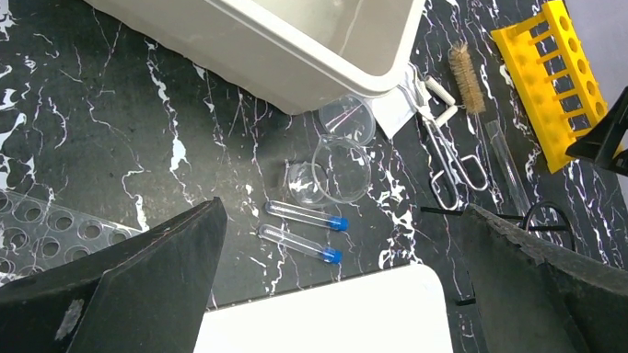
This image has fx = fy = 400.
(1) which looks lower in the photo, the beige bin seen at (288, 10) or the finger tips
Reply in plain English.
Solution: The finger tips are lower in the photo.
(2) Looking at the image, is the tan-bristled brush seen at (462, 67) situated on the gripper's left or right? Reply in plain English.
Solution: To center on the tan-bristled brush seen at (462, 67), the arm must translate right.
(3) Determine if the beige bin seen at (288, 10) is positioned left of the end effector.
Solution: Yes
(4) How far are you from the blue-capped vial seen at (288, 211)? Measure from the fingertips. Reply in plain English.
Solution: From the fingertips, the distance to the blue-capped vial seen at (288, 211) comes to 0.234 m.
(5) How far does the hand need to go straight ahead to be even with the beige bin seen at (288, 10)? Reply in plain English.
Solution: Only counting the approach direction, the beige bin seen at (288, 10) is forward of the fingertip plane by 0.313 m.
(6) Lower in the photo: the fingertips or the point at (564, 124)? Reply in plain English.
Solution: The fingertips are lower in the photo.
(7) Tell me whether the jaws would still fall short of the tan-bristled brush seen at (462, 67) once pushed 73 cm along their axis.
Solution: No
